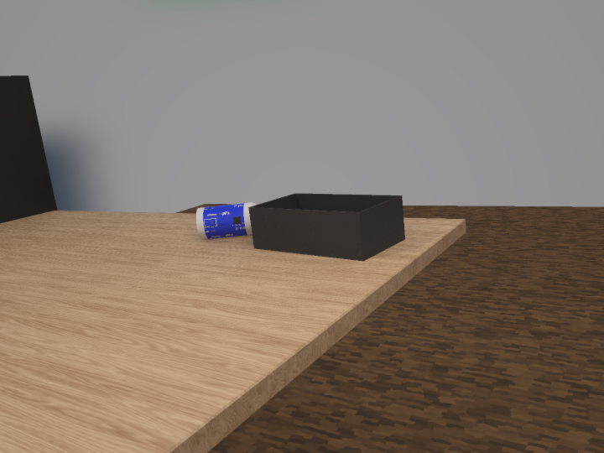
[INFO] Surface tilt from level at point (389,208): 90 deg
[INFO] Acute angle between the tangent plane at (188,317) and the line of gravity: 90 deg
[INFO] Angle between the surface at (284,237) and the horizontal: 90 deg
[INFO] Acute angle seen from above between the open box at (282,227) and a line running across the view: 39 deg
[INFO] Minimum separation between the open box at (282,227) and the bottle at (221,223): 4 cm
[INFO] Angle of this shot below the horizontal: 13 deg
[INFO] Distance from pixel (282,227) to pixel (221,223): 20 cm
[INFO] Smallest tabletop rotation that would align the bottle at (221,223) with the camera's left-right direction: 2 deg
